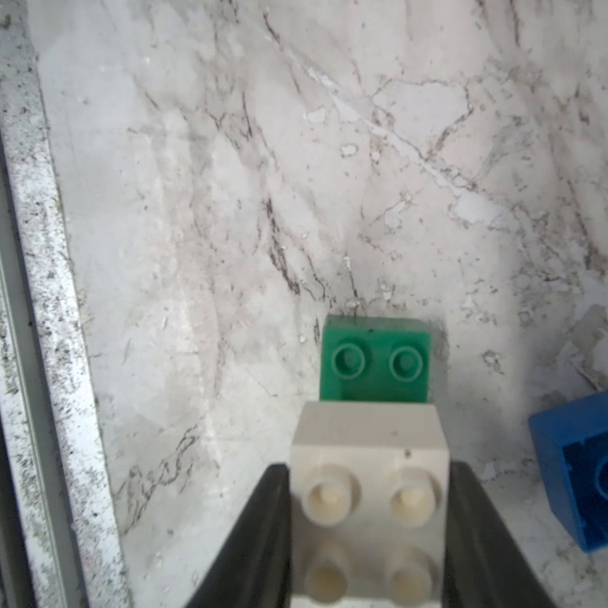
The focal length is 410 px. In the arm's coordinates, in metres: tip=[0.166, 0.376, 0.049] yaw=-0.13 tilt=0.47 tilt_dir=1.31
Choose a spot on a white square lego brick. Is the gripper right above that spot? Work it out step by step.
White square lego brick: at (368, 460)
Spot straight below the gripper: (359, 492)
Gap right in the image ~ 0.000 m
Gap up in the image ~ 0.013 m
Image right, in the arm's axes = (cos(yaw), sin(yaw)) = (cos(-0.13), sin(-0.13)) = (0.992, -0.130)
Image up, in the arm's axes = (-sin(yaw), cos(yaw)) = (0.130, 0.992)
Move = gap right * image right + gap up * image up = 0.000 * (0.992, -0.130) + 0.013 * (0.130, 0.992) = (0.002, 0.013) m
Goal = tip + move = (0.166, 0.376) + (0.002, 0.013) = (0.168, 0.389) m
Distance to move = sqrt(0.002**2 + 0.013**2) = 0.013 m
Lined up (within 0.02 m)? 0.013 < 0.02, so yes
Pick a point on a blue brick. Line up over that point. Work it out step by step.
Blue brick: at (602, 449)
Spot straight below the gripper: (359, 492)
Gap right in the image ~ 0.074 m
Gap up in the image ~ -0.003 m
Image right, in the arm's axes = (cos(yaw), sin(yaw)) = (cos(-0.13), sin(-0.13)) = (0.992, -0.130)
Image up, in the arm's axes = (-sin(yaw), cos(yaw)) = (0.130, 0.992)
Move = gap right * image right + gap up * image up = 0.074 * (0.992, -0.130) + (-0.003) * (0.130, 0.992) = (0.073, -0.013) m
Goal = tip + move = (0.166, 0.376) + (0.073, -0.013) = (0.239, 0.363) m
Distance to move = sqrt(0.073**2 + (-0.013)**2) = 0.074 m
Lined up to begin with (within 0.02 m)? 0.074 >= 0.02, so no
